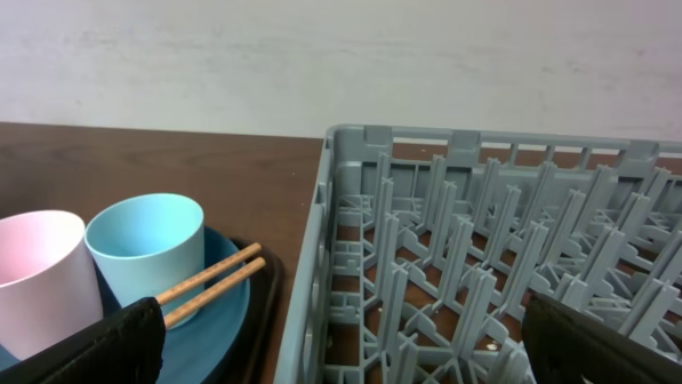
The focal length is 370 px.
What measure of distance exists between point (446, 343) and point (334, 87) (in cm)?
40.8

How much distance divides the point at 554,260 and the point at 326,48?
39.7cm

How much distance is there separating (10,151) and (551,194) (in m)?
0.718

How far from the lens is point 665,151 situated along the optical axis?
38.8cm

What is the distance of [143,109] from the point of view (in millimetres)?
598

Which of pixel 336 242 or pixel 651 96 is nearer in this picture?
pixel 336 242

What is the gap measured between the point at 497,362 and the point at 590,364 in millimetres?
134

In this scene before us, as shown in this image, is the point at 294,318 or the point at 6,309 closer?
the point at 294,318

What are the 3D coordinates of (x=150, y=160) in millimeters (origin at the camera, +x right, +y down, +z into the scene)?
(-270, -45, 519)

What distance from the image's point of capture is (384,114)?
22.75 inches

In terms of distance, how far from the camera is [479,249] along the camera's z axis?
36.4 centimetres

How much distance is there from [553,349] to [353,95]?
516mm

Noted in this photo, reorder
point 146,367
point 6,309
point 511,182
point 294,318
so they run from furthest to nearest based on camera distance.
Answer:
point 511,182, point 6,309, point 294,318, point 146,367

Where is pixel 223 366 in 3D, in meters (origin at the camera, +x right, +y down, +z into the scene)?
(-0.069, 0.103, 0.216)

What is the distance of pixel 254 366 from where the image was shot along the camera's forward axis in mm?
257

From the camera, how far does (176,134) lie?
601 millimetres

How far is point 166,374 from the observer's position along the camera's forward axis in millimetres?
248

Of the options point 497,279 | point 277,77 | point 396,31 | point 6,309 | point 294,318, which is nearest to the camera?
point 294,318

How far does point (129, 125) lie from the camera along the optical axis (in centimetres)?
61.4

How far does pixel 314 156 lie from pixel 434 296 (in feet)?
0.988

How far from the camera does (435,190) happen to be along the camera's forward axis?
384mm

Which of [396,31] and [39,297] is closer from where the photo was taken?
[39,297]

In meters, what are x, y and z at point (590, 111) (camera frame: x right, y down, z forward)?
(0.372, -0.120, 0.555)
